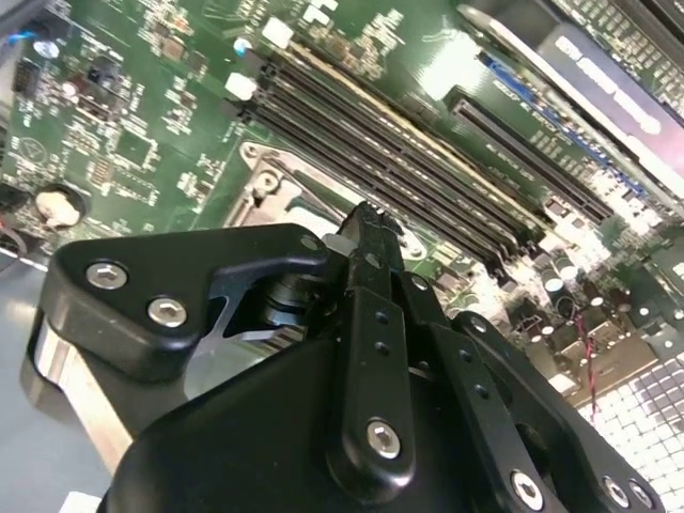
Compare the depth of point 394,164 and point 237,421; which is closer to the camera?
That's point 237,421.
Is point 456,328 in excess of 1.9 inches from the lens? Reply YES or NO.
YES.
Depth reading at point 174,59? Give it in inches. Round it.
7 inches, roughly.
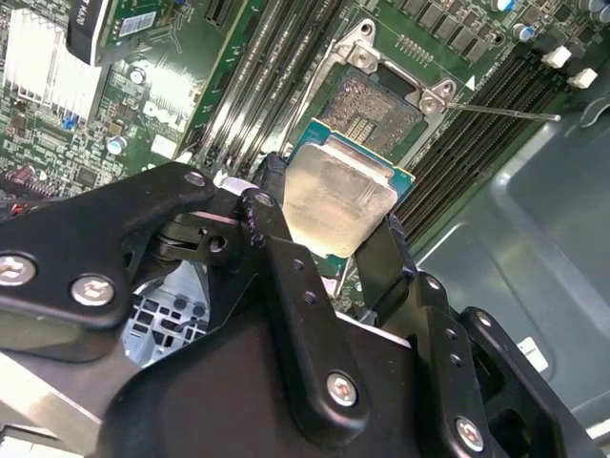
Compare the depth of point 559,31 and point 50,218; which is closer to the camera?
That's point 50,218.
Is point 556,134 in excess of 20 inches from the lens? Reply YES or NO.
NO.
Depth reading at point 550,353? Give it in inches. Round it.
6 inches, roughly.
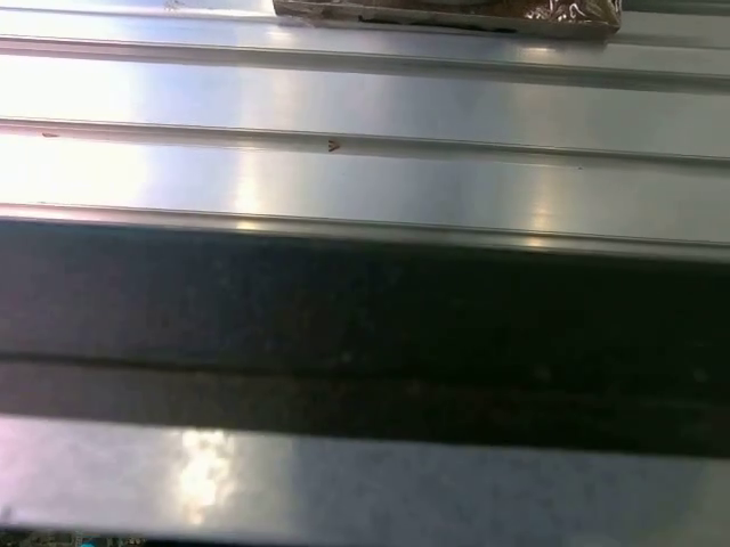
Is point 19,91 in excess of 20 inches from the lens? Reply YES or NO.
NO.
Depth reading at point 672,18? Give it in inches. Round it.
8 inches, roughly.
